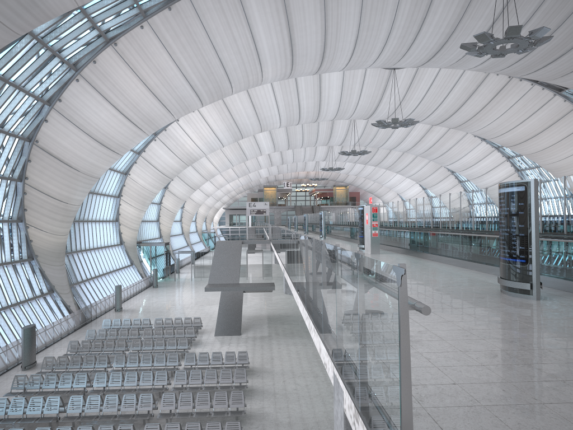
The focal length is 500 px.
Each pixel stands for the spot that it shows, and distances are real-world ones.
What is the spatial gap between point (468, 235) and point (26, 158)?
23.3m

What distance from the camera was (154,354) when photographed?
931 inches

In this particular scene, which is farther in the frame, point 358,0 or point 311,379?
point 358,0

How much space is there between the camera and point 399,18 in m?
27.9

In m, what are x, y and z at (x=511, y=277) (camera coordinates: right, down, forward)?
(3.67, 1.02, 8.10)

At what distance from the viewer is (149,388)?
689 inches

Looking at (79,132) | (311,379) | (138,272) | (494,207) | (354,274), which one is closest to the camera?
(354,274)

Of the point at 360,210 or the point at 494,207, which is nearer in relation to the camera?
the point at 494,207

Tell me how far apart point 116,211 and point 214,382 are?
31.7 metres

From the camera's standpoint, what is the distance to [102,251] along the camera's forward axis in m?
41.3

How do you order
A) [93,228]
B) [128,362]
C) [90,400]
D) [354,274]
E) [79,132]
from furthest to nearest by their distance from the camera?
[93,228]
[79,132]
[128,362]
[90,400]
[354,274]

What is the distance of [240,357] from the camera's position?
20.4 m

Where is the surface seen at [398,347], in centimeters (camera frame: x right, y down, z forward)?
(53, 63, 233)

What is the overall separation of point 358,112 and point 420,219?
30.1 metres

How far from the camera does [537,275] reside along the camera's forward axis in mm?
7672

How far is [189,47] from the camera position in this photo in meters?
26.4

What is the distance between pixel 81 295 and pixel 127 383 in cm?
1646

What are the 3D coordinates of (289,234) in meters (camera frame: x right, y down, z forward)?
(0.06, 0.45, 11.21)

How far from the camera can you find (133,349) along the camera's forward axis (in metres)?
22.7

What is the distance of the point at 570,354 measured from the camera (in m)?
4.62

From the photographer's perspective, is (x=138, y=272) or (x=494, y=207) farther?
(x=138, y=272)

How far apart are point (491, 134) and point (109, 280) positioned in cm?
3978

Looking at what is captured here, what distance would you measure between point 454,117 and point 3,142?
40155mm
